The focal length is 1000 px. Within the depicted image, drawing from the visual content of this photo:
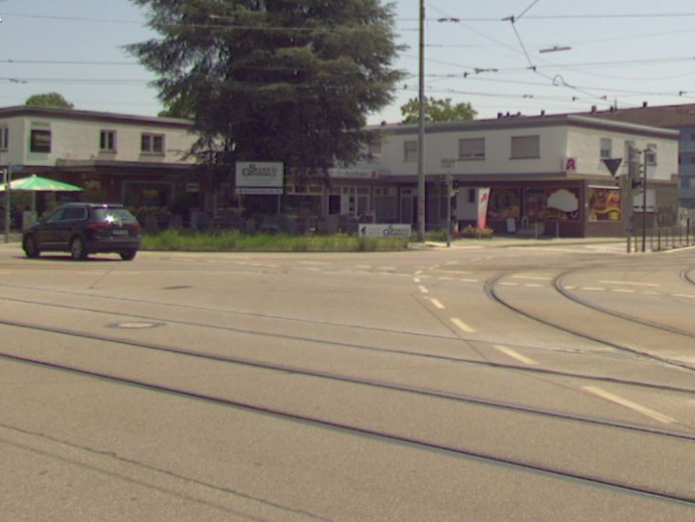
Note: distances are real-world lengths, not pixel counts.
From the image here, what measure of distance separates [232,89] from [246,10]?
619cm

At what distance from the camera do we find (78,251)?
97.3ft

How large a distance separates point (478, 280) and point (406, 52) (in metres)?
30.7

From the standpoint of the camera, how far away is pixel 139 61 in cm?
5244

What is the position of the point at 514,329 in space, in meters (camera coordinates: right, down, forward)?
(2.19, 0.86, 13.00)

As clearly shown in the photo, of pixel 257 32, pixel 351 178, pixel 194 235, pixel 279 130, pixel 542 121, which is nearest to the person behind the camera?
pixel 194 235

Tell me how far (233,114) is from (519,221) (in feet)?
68.8

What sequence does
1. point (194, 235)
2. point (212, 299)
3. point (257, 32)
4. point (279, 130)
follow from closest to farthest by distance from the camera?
point (212, 299), point (194, 235), point (257, 32), point (279, 130)

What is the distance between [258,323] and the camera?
44.2 ft

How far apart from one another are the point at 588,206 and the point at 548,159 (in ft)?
12.6

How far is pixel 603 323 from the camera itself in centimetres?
1389

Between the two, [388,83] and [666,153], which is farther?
[666,153]

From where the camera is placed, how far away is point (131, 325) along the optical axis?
13.0 metres

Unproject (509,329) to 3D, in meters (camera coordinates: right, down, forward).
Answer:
(2.12, 0.86, 13.04)

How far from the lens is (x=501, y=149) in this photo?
60257mm

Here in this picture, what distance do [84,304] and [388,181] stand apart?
5167cm

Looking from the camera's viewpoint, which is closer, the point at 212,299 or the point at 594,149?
the point at 212,299

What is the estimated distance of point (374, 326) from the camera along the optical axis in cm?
1320

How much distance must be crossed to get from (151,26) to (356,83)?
10393 mm

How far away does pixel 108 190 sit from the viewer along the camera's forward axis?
58279 mm

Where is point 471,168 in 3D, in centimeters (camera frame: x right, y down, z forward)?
(781, -558, 6192)

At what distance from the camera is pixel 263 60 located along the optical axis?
48.7 metres

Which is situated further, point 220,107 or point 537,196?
point 537,196
